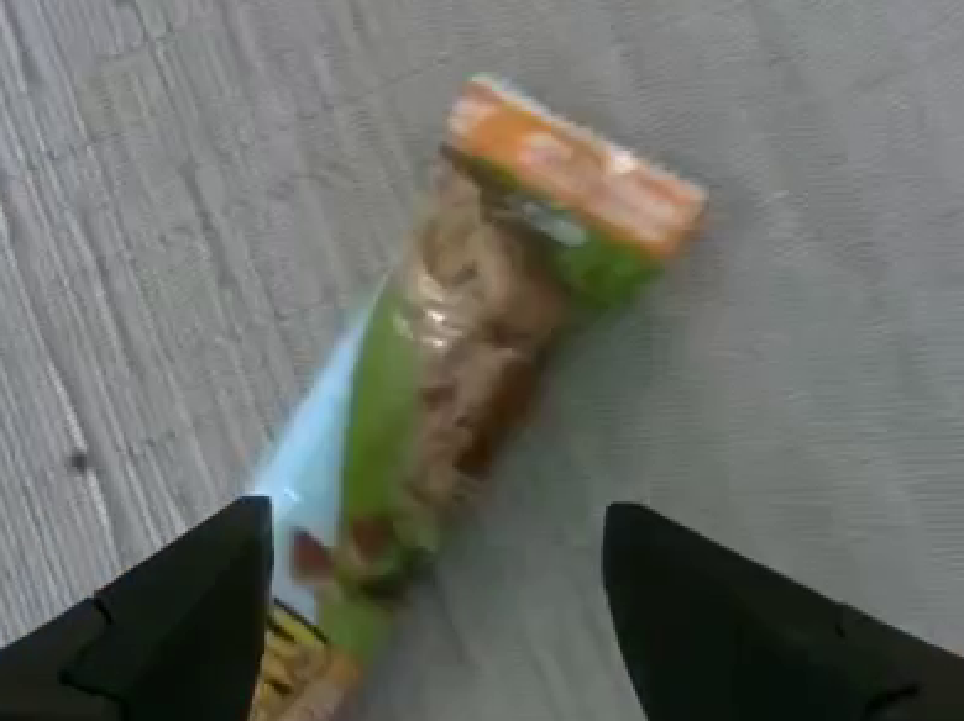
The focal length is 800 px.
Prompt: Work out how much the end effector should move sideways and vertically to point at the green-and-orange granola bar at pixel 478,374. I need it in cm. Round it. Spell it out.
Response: zero centimetres right, then two centimetres up

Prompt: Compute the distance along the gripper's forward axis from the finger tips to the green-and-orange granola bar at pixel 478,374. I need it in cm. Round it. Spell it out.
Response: two centimetres

